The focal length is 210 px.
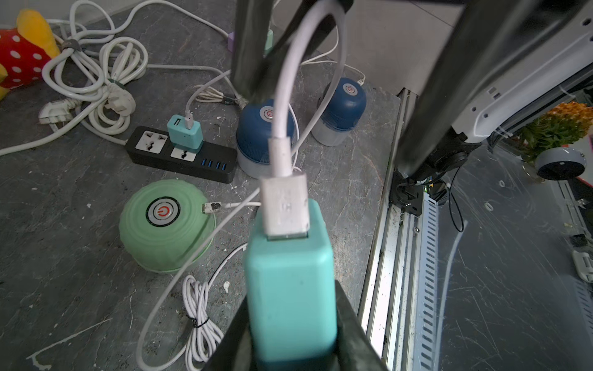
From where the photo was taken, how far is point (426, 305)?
349 mm

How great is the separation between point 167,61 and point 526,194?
38.09 inches

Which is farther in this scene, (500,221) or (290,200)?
(500,221)

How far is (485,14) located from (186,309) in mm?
334

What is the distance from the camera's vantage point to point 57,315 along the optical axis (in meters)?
0.23

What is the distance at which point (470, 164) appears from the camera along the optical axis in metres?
0.57

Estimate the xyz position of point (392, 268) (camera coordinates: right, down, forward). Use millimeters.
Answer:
(170, 150, 366)

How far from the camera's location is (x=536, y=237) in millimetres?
503

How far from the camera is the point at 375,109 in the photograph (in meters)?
0.57

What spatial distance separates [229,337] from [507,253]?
0.63 meters

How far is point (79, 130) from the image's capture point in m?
0.33

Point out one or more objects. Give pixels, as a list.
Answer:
- plush toy [23,47]

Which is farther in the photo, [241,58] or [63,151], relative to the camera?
[63,151]

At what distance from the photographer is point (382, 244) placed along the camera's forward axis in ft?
1.26

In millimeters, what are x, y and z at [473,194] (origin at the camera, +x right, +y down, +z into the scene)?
(439, 41, 513)

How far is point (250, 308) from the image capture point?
6.4 cm

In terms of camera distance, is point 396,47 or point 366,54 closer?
point 396,47

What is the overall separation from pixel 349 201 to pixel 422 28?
493 mm
